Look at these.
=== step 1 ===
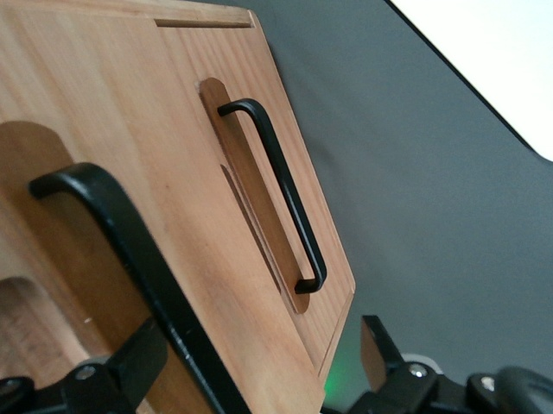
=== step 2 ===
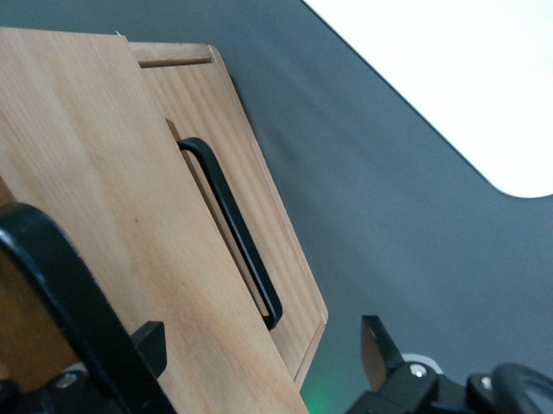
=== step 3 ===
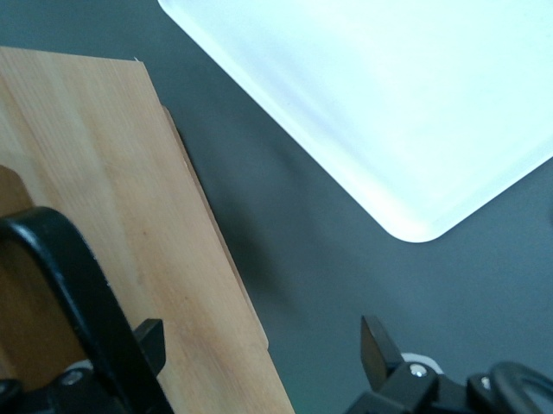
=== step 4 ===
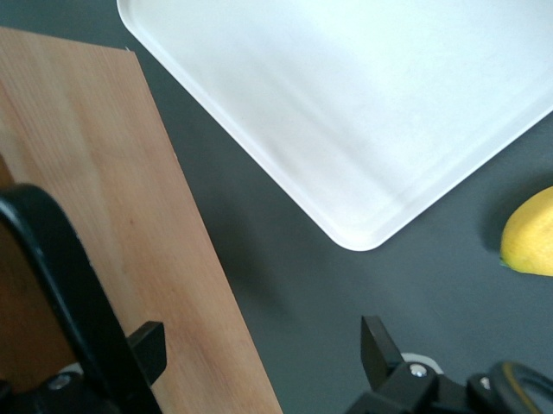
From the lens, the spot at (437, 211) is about 11.8 inches away.
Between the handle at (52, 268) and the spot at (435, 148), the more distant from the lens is the spot at (435, 148).
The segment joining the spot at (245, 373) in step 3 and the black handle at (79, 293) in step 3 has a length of 5.5 inches.
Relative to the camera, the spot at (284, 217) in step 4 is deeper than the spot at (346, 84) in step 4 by 2.7 inches.
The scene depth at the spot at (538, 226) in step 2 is 11.1 inches.
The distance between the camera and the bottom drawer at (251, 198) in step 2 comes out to 12.8 inches.
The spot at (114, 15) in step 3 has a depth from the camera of 14.8 inches.
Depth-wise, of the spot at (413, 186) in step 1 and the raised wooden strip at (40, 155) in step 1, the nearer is the raised wooden strip at (40, 155) in step 1.
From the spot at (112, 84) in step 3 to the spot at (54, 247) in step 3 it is 4.9 inches.
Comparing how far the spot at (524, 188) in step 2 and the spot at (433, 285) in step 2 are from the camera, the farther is the spot at (433, 285) in step 2.
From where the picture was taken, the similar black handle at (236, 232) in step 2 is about 9.7 inches away.
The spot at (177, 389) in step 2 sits 6.1 inches from the camera.
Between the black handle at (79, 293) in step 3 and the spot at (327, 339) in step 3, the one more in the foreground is the black handle at (79, 293) in step 3.
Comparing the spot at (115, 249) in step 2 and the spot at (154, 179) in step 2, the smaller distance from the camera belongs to the spot at (115, 249) in step 2.
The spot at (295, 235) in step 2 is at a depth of 15.3 inches.
